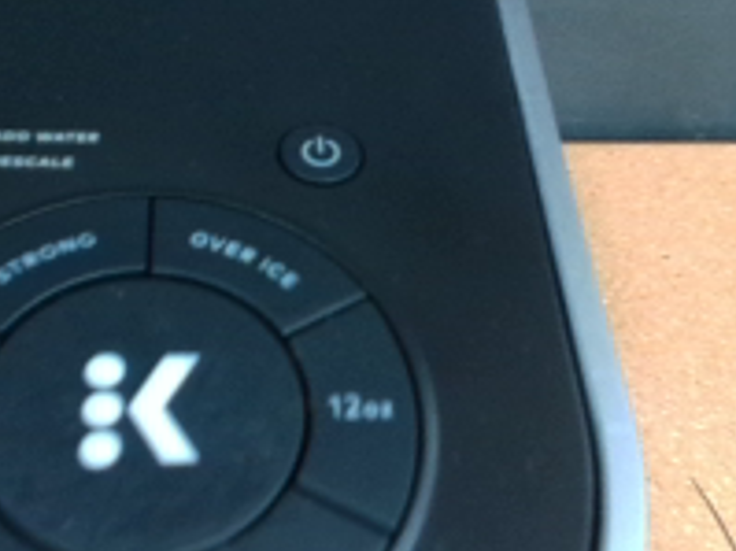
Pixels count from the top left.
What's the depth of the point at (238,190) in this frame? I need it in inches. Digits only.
6.1
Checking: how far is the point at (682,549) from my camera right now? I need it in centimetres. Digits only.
46.7
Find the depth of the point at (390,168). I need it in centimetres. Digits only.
15.9
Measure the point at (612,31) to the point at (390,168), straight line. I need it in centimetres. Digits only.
43.6
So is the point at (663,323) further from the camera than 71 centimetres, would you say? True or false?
false
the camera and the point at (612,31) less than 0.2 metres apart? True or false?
false
